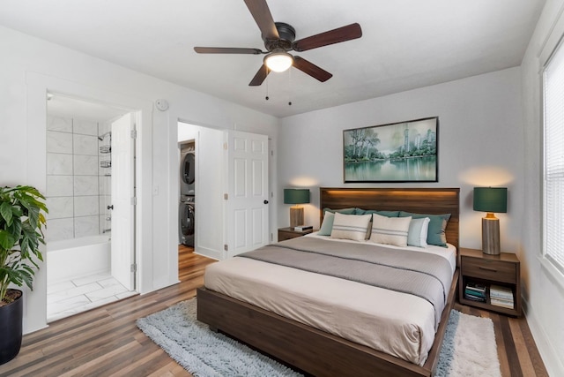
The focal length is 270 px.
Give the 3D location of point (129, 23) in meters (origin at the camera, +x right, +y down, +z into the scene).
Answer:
(-1.23, -1.33, 2.16)

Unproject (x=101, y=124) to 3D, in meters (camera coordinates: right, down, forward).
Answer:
(-3.29, -1.16, 4.91)

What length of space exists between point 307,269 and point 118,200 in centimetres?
270

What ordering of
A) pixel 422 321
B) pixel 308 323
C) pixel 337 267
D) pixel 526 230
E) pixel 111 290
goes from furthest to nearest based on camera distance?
pixel 111 290 → pixel 526 230 → pixel 337 267 → pixel 308 323 → pixel 422 321

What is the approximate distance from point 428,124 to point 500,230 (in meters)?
1.49

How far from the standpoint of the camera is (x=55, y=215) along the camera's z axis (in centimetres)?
439

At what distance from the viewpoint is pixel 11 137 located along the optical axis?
7.36 ft

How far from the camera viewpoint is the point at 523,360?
195cm

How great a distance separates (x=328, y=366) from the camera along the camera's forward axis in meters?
1.62

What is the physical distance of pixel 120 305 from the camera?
9.43ft

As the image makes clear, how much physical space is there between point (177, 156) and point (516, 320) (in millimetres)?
4012

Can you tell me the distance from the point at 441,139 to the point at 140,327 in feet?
12.8

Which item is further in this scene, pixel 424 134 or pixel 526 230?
pixel 424 134

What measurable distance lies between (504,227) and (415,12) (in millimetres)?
2531

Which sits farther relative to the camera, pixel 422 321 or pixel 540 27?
pixel 540 27

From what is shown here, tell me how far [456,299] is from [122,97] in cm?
424

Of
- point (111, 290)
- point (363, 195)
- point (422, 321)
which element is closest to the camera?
point (422, 321)

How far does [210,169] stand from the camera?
4781 mm

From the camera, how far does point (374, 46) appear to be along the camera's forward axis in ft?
8.19

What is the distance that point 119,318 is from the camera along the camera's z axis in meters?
2.59

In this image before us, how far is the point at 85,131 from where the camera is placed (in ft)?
15.5

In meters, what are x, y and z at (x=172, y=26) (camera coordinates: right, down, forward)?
(-0.90, -1.32, 2.20)

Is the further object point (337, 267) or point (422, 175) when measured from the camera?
point (422, 175)
